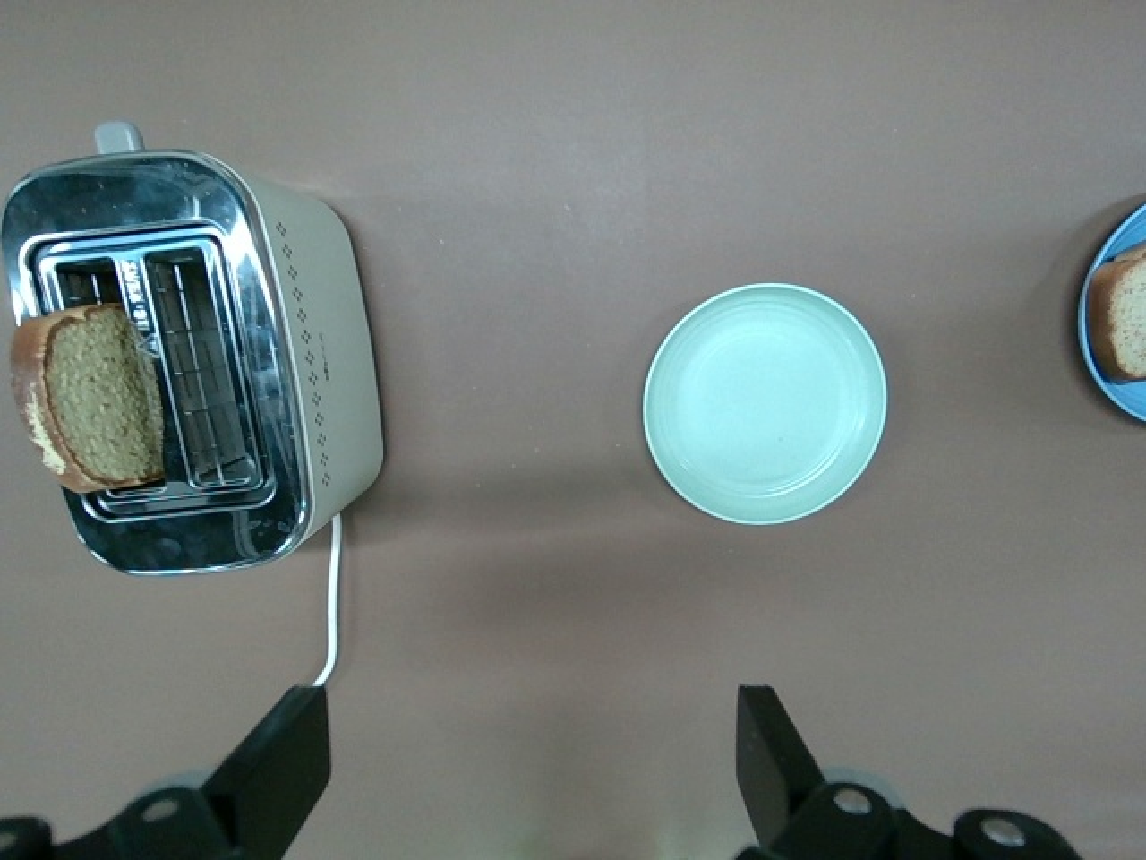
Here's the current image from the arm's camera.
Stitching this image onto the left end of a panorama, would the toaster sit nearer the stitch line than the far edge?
no
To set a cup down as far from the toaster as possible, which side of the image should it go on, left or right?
right
